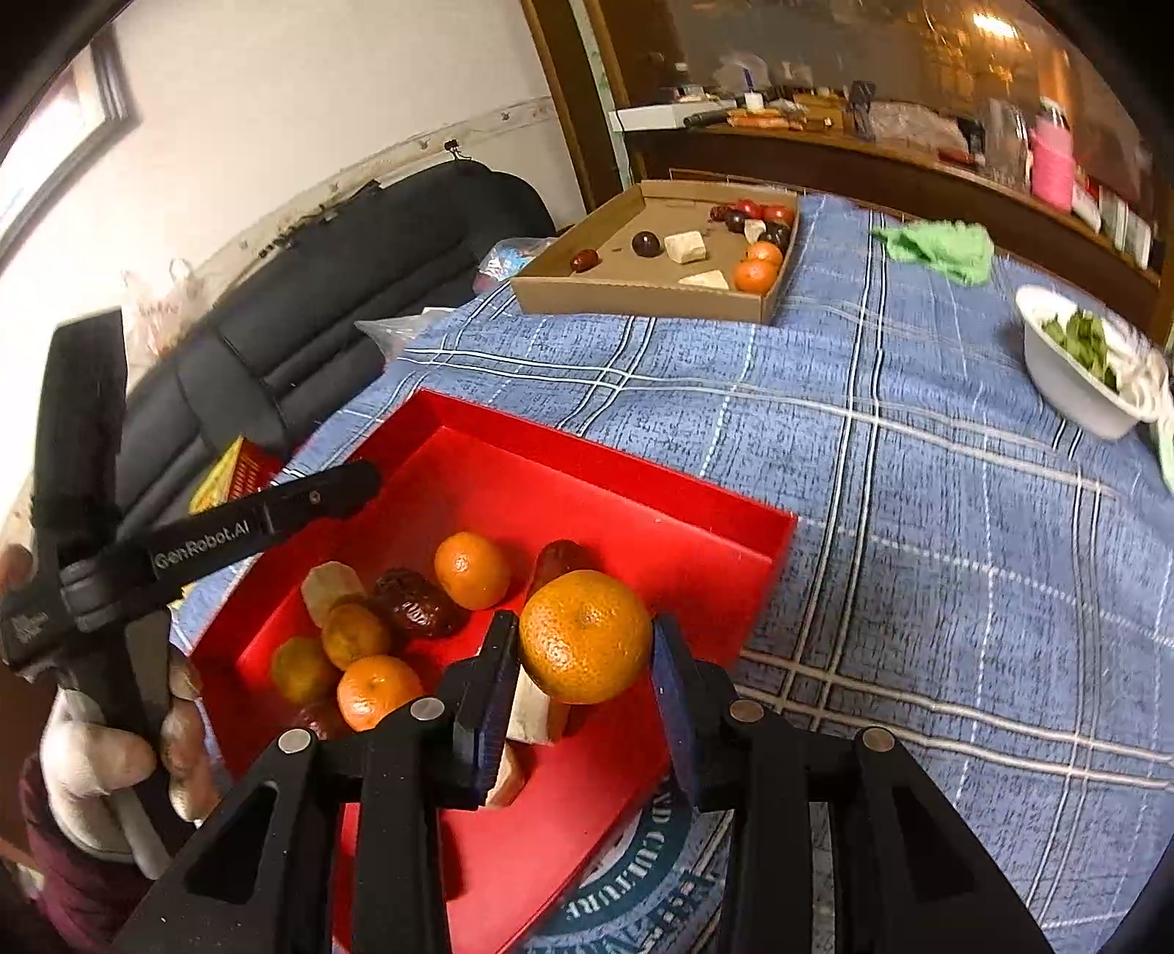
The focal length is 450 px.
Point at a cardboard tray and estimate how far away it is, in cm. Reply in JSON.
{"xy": [646, 297], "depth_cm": 29.1}
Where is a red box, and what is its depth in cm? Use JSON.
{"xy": [588, 470], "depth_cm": 21.9}
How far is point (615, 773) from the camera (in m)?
0.143
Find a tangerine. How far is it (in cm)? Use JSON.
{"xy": [588, 649], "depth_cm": 10.1}
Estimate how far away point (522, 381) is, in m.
0.306
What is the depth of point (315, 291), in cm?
84.2
